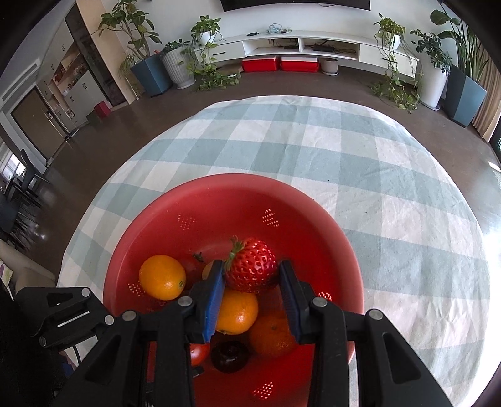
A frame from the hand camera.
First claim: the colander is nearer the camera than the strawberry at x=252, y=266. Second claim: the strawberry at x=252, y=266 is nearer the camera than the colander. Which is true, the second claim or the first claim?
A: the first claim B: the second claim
B
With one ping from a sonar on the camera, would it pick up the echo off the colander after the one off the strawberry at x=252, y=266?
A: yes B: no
A
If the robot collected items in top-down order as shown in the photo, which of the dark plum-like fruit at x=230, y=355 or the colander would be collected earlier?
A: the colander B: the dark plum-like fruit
A
